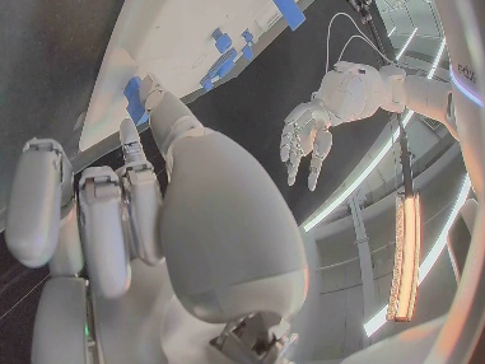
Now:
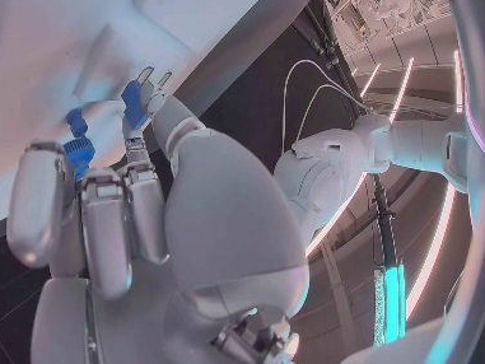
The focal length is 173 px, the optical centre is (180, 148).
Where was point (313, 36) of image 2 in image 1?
out of view
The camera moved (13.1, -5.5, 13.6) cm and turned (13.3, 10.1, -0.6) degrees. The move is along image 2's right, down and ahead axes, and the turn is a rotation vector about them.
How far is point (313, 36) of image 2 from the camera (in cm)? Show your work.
In image 1: out of view, so can't triangulate
Estimated depth ≈ 50.3 cm
